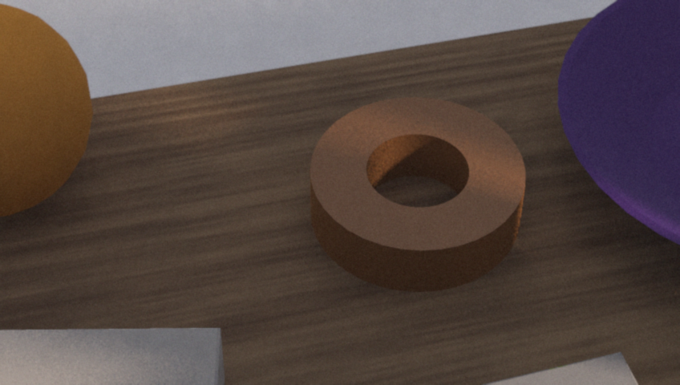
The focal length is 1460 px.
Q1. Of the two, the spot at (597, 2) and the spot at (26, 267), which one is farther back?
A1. the spot at (597, 2)

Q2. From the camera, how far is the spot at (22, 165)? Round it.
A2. It's roughly 43 cm from the lens.

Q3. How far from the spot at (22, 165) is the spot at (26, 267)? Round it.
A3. Around 4 cm, point to point.

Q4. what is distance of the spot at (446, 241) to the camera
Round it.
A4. Approximately 43 cm.

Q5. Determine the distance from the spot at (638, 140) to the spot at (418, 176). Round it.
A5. approx 7 cm

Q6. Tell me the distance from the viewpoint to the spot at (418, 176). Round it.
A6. Approximately 48 cm.

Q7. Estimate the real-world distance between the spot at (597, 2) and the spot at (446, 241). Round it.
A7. About 131 cm.

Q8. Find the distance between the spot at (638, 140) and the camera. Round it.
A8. Roughly 48 cm from the viewpoint.

